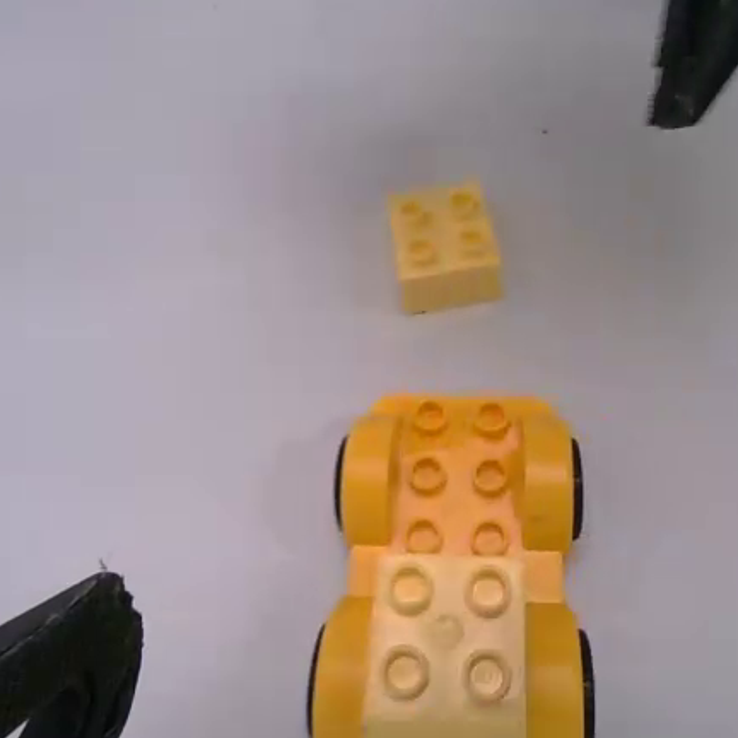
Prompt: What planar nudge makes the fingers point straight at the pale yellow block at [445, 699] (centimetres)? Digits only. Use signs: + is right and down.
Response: (0, 4)

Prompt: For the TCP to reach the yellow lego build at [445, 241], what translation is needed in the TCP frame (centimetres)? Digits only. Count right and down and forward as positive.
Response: (0, -2, 14)

